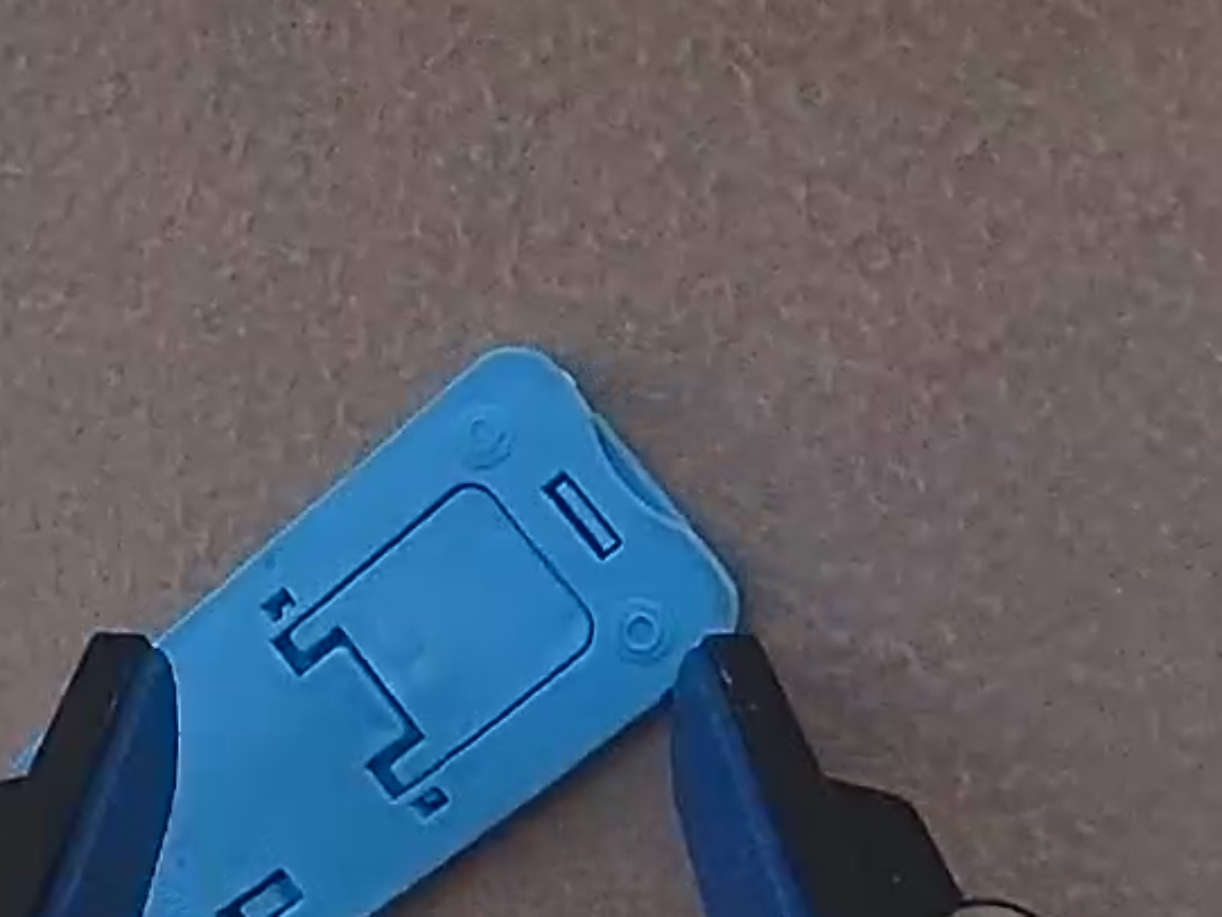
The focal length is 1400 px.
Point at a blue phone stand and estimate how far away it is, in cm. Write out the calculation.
Pixel: (409, 701)
Edge pixels: (254, 553), (486, 836)
Span in pixels = √((486 - 254)² + (836 - 553)²) = 366 px
Physical span ≈ 3.6 cm
Distance = focal length × physical span / span in pixels = 1400 × 3.6 / 366 = 13.8 cm
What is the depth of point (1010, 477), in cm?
11.9
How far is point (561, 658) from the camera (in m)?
0.127
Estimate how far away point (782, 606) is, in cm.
12.6
